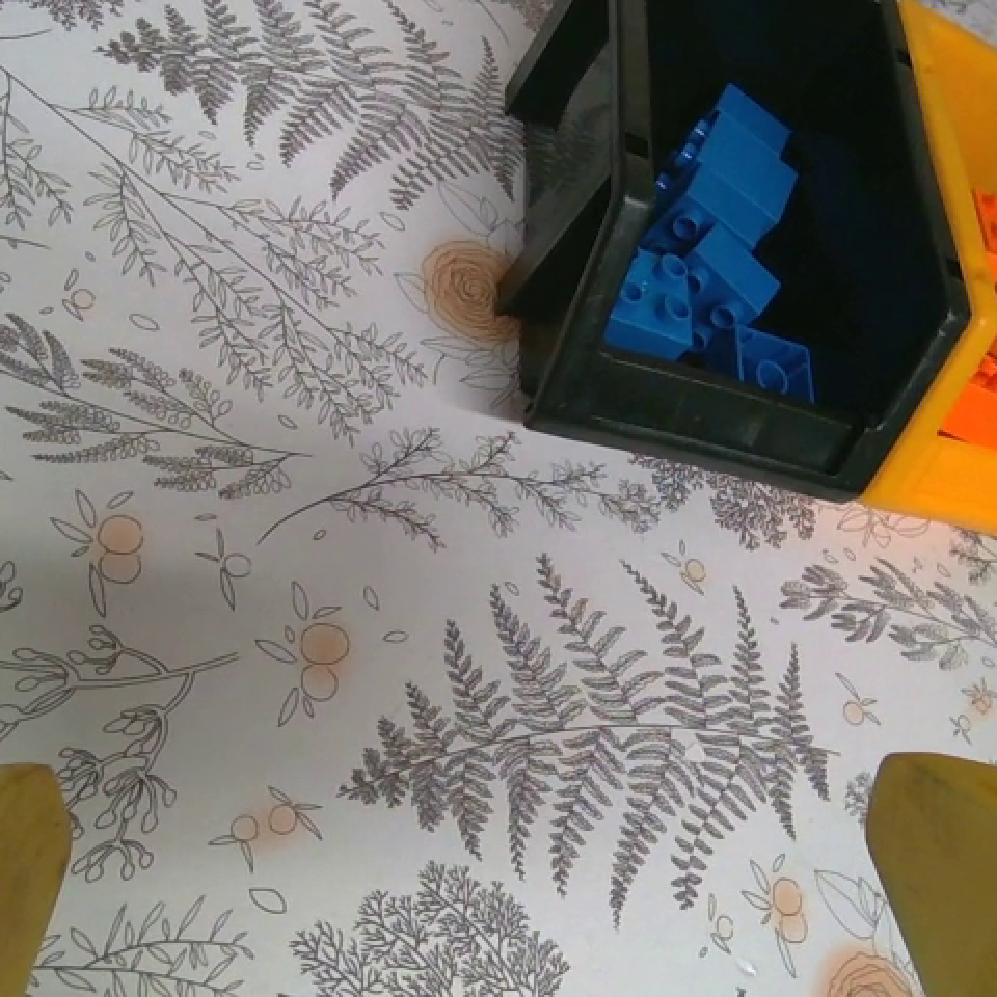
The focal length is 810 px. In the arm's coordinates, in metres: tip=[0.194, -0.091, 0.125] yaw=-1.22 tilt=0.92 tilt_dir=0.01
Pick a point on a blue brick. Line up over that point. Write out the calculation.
Blue brick: at (746, 354)
Spot straight below the gripper: (272, 817)
Error right in the image: about 0.141 m
Error up in the image: about 0.144 m
Image right, in the arm's axes = (cos(yaw), sin(yaw)) = (cos(-1.22), sin(-1.22)) = (0.344, -0.939)
Image up, in the arm's axes = (-sin(yaw), cos(yaw)) = (0.939, 0.344)
Move = error right * image right + error up * image up = 0.141 * (0.344, -0.939) + 0.144 * (0.939, 0.344) = (0.184, -0.083) m
Target = tip + move = (0.194, -0.091) + (0.184, -0.083) = (0.378, -0.174) m
Distance to move = sqrt(0.184^2 + (-0.083)^2) = 0.202 m
Lined up before moving (within 0.02 m)? 0.202 >= 0.02, so no
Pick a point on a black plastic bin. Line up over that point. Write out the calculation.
Black plastic bin: at (617, 77)
Spot straight below the gripper: (272, 817)
Error right in the image: about 0.060 m
Error up in the image: about 0.178 m
Image right, in the arm's axes = (cos(yaw), sin(yaw)) = (cos(-1.22), sin(-1.22)) = (0.344, -0.939)
Image up, in the arm's axes = (-sin(yaw), cos(yaw)) = (0.939, 0.344)
Move = error right * image right + error up * image up = 0.060 * (0.344, -0.939) + 0.178 * (0.939, 0.344) = (0.188, 0.005) m
Target = tip + move = (0.194, -0.091) + (0.188, 0.005) = (0.382, -0.086) m
Distance to move = sqrt(0.188^2 + 0.005^2) = 0.188 m
Lined up before moving (within 0.02 m)? 0.188 >= 0.02, so no
